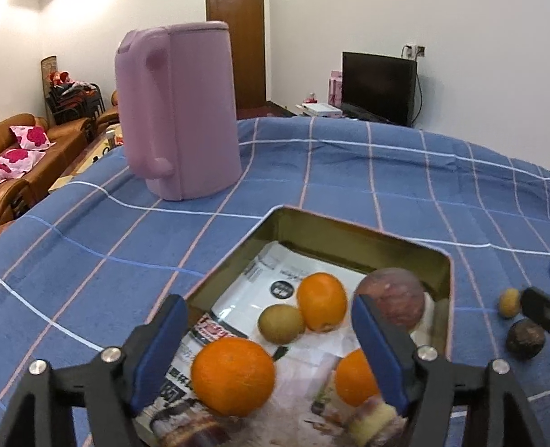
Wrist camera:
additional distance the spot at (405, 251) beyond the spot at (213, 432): 0.096 m.
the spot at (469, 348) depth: 0.155 m.
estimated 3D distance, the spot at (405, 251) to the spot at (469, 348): 0.096 m.
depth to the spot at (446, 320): 0.139 m.
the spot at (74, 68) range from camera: 2.764 m.
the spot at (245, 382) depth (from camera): 0.122 m.
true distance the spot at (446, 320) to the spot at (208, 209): 0.263 m.
